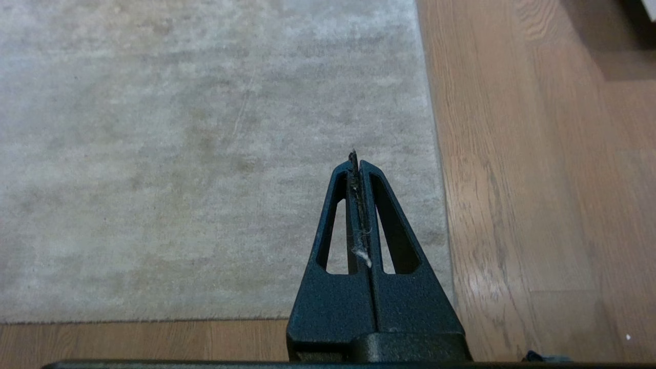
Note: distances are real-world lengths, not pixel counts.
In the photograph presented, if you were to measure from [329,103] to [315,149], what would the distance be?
130 mm

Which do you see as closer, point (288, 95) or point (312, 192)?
point (312, 192)

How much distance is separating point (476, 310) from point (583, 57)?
2.308 feet

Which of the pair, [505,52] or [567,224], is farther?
[505,52]

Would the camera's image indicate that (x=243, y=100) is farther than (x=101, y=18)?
No

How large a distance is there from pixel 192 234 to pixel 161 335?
8.30 inches

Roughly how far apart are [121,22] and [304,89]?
59.3 centimetres

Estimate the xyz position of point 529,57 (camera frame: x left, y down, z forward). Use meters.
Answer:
(-0.516, -0.340, 0.842)

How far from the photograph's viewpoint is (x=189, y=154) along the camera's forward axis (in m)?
0.791

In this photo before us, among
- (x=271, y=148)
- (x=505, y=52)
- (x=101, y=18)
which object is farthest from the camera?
(x=101, y=18)

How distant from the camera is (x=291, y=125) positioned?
0.802 meters

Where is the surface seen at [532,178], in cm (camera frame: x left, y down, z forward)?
(-45.3, -2.5, 72.9)

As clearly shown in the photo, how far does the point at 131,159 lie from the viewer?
79.3cm

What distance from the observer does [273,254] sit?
699 mm

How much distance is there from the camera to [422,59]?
85.0cm

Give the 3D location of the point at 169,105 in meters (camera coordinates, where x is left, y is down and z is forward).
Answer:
(0.404, -0.214, 0.838)

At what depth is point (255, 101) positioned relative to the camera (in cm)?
83.2

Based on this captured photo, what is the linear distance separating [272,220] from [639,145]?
2.756ft

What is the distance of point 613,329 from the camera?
62.0 centimetres

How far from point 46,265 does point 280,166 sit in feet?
1.815

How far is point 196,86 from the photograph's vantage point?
2.806ft

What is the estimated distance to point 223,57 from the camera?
0.883m

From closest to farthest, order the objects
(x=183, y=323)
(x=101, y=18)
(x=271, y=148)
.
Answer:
(x=183, y=323)
(x=271, y=148)
(x=101, y=18)
